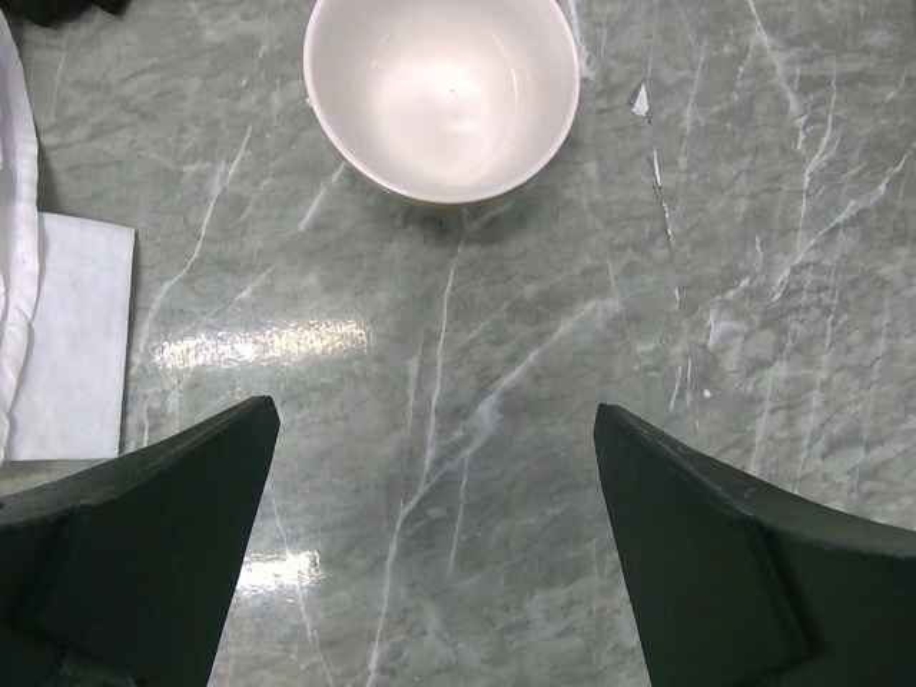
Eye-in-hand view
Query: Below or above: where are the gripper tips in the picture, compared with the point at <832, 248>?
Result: Below
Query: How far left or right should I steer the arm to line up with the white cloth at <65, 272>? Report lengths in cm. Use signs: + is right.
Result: -17
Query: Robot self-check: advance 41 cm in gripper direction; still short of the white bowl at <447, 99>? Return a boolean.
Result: False
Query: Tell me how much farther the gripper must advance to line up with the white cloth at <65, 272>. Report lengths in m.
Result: 0.10
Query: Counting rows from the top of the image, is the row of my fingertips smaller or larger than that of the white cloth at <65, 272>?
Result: Larger
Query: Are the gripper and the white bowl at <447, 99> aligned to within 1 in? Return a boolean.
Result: True
